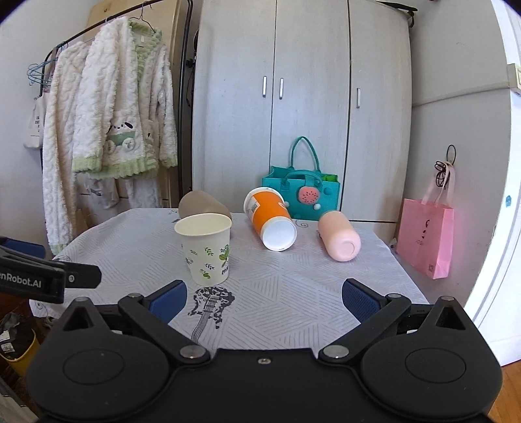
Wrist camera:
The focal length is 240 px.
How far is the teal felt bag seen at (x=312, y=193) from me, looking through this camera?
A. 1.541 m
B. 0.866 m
B.
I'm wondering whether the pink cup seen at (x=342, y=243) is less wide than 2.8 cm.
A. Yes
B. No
B.
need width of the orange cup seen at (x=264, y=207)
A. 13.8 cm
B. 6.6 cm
B.
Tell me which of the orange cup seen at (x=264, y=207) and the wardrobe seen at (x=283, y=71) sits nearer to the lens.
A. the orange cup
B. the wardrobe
A.
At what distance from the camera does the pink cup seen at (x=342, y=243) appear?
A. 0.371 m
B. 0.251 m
A.
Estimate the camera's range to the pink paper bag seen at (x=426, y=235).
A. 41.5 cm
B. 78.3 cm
B.
